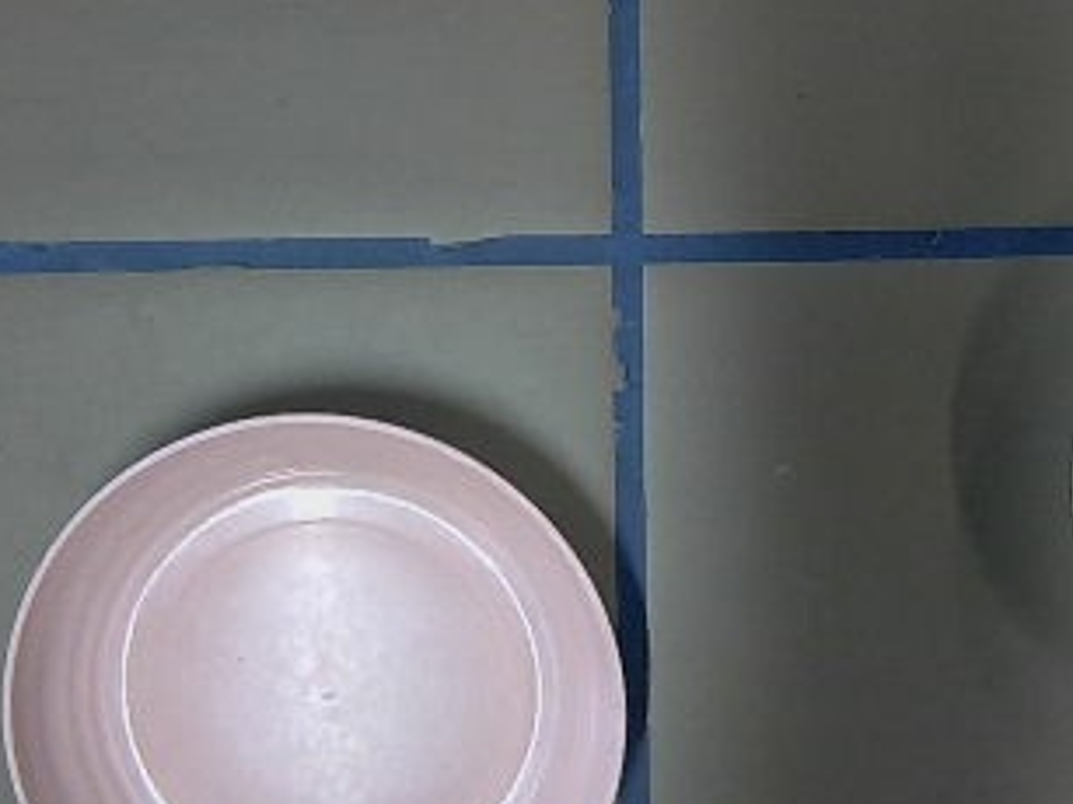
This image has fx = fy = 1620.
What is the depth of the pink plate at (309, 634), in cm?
53.5
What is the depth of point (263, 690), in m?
0.549
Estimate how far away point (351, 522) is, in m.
0.543
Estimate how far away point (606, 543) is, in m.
0.547
